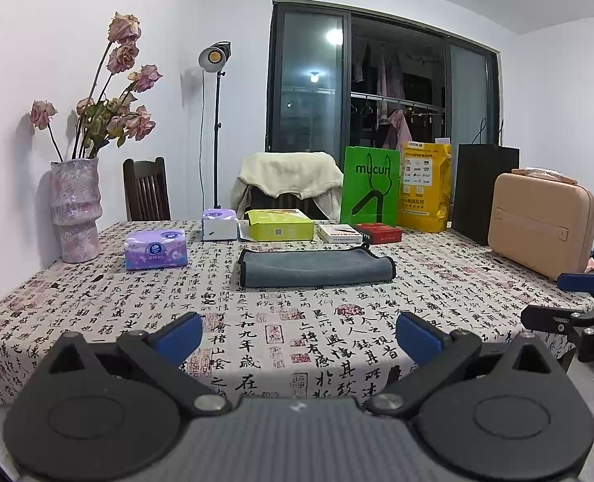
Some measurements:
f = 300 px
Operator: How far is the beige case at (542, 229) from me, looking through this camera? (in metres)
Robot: Around 0.553 m.
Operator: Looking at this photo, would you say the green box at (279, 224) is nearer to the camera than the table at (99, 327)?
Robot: No.
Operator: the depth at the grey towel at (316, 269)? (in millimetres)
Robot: Around 553 mm.
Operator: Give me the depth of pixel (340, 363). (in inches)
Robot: Around 13.0 in.
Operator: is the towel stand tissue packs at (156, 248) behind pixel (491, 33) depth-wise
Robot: No.
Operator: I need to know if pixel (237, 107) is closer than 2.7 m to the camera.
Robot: Yes.
